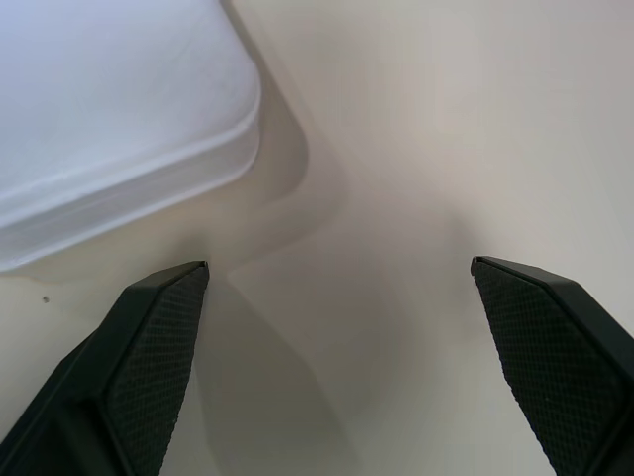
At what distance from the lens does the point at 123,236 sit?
0.098 metres

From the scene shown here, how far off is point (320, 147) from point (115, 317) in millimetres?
74

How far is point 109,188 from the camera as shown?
0.088 metres

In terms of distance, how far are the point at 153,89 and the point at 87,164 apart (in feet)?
0.079

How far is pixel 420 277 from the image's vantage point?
0.111 meters

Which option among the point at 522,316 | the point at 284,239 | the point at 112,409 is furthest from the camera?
the point at 284,239

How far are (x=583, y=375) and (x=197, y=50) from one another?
10.8 cm

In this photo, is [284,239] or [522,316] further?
[284,239]

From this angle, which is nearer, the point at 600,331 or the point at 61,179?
the point at 600,331

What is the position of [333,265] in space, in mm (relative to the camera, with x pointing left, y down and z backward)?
(-6, 8, -109)

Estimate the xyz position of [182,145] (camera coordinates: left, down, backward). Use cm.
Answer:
(3.0, -2.2, -9.2)

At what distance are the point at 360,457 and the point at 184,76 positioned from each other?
4.07 inches

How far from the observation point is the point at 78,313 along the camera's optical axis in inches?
3.62

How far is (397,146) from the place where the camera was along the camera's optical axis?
122 millimetres

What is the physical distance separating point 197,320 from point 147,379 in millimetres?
23

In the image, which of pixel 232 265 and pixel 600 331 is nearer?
pixel 600 331

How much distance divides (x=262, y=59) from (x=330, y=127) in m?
0.030

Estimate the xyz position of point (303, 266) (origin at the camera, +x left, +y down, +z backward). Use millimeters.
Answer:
(2, 8, -107)

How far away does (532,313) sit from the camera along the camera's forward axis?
75mm

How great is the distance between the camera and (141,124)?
0.092 m

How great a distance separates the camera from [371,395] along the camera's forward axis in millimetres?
99

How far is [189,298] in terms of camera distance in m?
0.085

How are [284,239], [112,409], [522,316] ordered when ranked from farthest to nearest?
1. [284,239]
2. [522,316]
3. [112,409]
